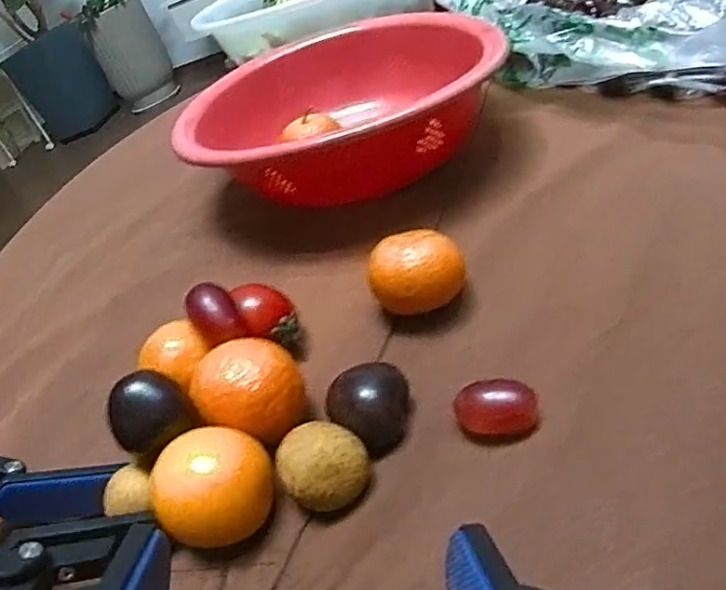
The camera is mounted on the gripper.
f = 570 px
What's the camera depth reading for pixel x=338, y=383?
A. 10.2 centimetres
B. 18.0 centimetres
B
What's the camera depth reading for pixel x=45, y=86?
A. 108.9 centimetres
B. 823.9 centimetres
C. 213.8 centimetres
D. 419.7 centimetres
C
What's the camera depth reading for pixel x=106, y=147?
A. 211.4 centimetres
B. 113.2 centimetres
A
What's the camera depth reading for pixel x=384, y=305?
A. 5.4 centimetres
B. 21.5 centimetres
C. 10.8 centimetres
B
What's the camera depth reading for pixel x=74, y=539?
A. 3.5 centimetres
B. 14.5 centimetres
C. 1.7 centimetres
D. 7.1 centimetres
B
What's the camera depth reading for pixel x=617, y=289?
A. 20.3 centimetres
B. 33.9 centimetres
C. 56.6 centimetres
A
